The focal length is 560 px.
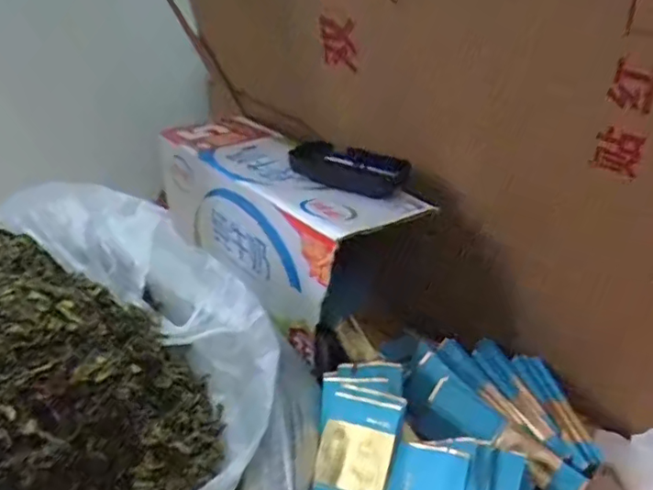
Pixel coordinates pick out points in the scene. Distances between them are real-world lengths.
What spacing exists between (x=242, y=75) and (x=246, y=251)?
0.846ft

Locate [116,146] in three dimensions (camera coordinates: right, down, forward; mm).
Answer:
(-344, -161, 913)

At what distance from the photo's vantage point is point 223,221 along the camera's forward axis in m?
0.604

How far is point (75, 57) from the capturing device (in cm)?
85.5

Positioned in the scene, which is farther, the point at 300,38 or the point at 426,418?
the point at 300,38

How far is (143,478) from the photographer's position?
0.353m

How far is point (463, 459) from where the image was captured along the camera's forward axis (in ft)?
1.323

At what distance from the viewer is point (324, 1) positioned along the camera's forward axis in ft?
1.660

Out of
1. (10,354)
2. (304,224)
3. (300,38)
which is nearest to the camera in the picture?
(10,354)

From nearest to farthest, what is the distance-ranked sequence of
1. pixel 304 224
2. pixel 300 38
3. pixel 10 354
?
1. pixel 10 354
2. pixel 304 224
3. pixel 300 38

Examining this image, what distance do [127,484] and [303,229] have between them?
0.731ft

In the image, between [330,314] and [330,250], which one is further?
[330,314]

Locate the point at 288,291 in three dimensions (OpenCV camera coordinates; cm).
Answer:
(-3.6, 4.4, 52.5)

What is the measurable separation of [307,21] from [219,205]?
207mm

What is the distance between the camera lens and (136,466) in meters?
0.354

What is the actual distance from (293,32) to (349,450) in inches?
16.22

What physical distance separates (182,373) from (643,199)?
13.30 inches

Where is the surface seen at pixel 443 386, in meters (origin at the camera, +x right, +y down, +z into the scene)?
(0.101, 0.122, 0.479)

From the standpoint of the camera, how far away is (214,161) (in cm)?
58.6

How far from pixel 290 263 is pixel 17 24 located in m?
0.655

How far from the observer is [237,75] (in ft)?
2.352

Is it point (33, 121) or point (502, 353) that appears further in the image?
point (33, 121)

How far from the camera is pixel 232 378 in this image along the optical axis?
0.386 meters
